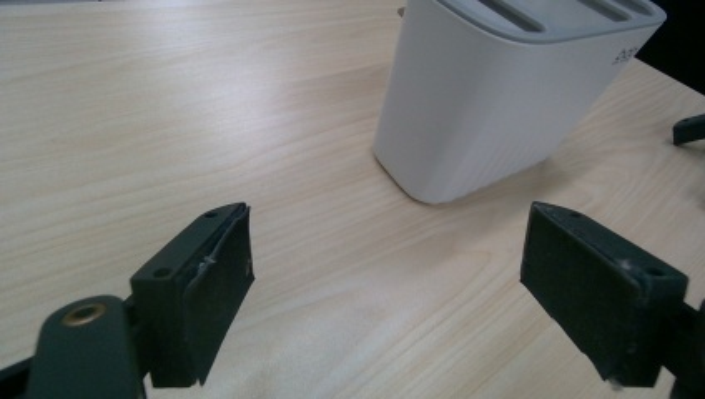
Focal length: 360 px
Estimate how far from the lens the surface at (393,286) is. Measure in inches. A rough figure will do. 7 inches
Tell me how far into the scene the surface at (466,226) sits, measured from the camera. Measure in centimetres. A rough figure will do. 22 centimetres
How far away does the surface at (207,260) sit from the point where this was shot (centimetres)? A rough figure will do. 7 centimetres
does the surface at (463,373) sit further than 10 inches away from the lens no
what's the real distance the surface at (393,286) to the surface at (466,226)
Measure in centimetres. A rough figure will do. 7 centimetres
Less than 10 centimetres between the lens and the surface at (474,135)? no
